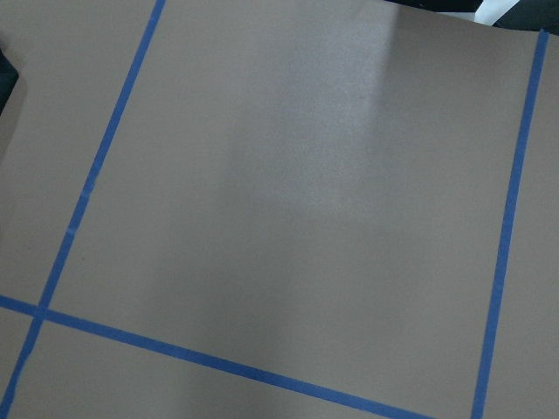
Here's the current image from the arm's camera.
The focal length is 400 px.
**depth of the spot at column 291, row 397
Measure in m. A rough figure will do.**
0.36 m

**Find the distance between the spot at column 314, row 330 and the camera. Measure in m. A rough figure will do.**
0.37 m

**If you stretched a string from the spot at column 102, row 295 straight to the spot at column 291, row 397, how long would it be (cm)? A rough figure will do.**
19 cm

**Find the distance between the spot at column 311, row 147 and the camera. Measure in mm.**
402 mm

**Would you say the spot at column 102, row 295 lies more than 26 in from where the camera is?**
no

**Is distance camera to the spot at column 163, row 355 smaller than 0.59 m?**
yes

